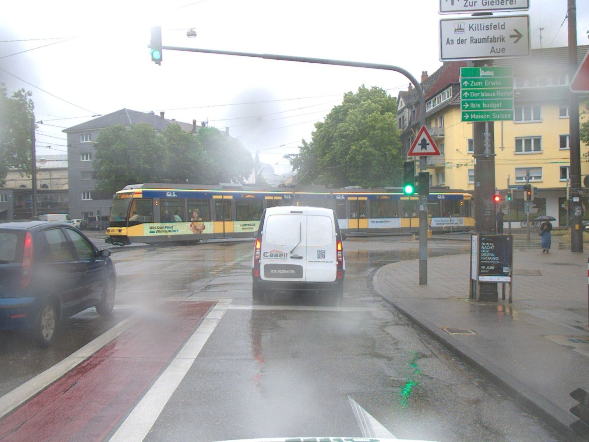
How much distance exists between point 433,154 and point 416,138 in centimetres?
57

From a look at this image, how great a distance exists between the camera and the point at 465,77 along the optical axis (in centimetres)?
1145

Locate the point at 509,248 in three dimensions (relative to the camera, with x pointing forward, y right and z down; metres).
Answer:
(11.52, 4.19, 0.51)

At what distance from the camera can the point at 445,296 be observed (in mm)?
12045

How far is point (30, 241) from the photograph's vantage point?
6972mm

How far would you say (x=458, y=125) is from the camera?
11.7 metres

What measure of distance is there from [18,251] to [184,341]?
2.19 metres

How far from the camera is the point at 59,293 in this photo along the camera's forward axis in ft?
24.1

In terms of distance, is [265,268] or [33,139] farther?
[33,139]

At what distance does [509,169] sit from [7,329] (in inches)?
356

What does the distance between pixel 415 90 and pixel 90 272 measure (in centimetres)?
700

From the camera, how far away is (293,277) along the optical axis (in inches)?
421

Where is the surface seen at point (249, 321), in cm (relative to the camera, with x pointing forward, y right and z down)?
(1061, -80, 170)

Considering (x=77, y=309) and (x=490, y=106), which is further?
(x=490, y=106)

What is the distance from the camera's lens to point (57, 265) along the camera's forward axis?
699 centimetres

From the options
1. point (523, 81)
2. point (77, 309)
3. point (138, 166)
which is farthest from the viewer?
point (138, 166)

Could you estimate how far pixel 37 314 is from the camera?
6.78 metres

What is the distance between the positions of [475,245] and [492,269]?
0.67m

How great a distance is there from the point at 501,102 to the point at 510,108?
21 centimetres

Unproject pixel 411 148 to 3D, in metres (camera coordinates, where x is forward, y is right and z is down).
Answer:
(14.80, 2.93, -1.71)

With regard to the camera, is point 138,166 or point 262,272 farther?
point 138,166

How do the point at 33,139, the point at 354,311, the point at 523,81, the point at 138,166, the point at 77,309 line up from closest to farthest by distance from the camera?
1. the point at 77,309
2. the point at 354,311
3. the point at 523,81
4. the point at 33,139
5. the point at 138,166

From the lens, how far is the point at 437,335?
7.96 m
